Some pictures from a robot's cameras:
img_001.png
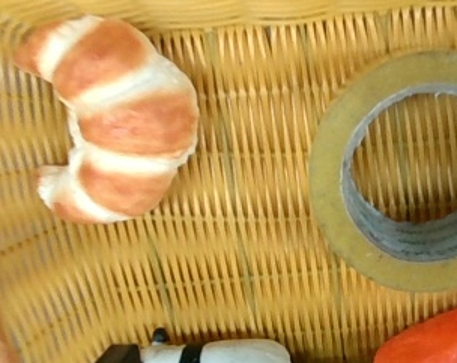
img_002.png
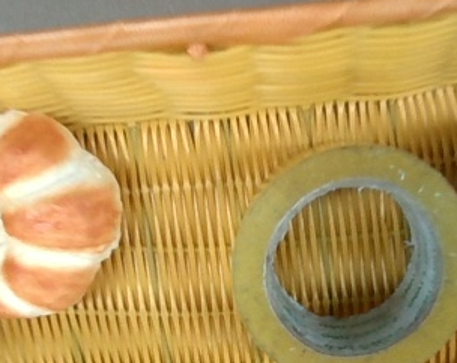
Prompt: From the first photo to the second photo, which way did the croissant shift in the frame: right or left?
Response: left

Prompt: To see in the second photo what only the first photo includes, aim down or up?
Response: down

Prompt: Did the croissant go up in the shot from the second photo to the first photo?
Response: yes

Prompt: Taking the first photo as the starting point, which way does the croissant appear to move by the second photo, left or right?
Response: left

